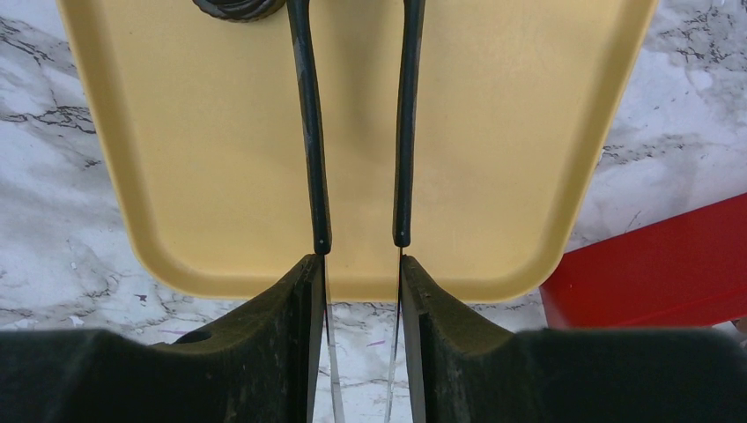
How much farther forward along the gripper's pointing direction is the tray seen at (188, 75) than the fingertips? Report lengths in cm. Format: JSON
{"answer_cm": 6.6}
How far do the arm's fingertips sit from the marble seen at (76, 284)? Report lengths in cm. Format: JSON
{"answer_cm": 17.8}
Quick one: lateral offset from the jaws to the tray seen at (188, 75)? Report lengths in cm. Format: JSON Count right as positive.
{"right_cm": -7.4}
